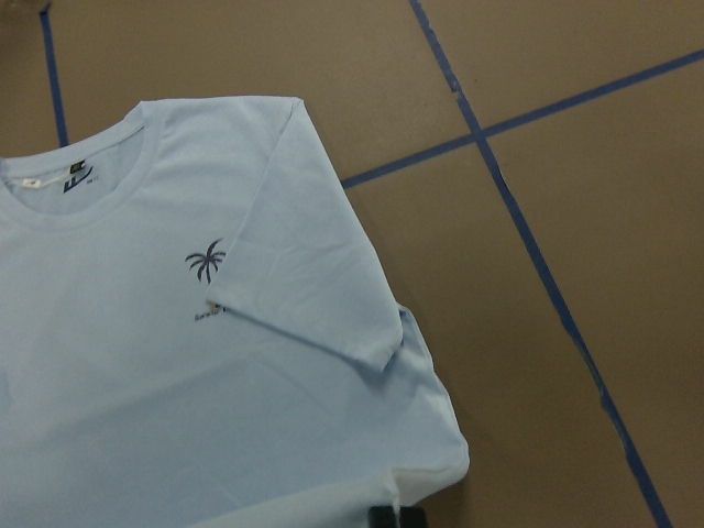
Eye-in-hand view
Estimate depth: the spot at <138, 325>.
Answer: It's 46.2 centimeters away.
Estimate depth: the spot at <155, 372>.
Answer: It's 44.7 centimeters away.
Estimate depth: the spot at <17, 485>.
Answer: It's 42.9 centimeters away.
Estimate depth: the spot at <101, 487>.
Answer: It's 42.0 centimeters away.
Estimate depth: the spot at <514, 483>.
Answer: It's 39.0 centimeters away.
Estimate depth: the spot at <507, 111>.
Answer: It's 48.9 centimeters away.
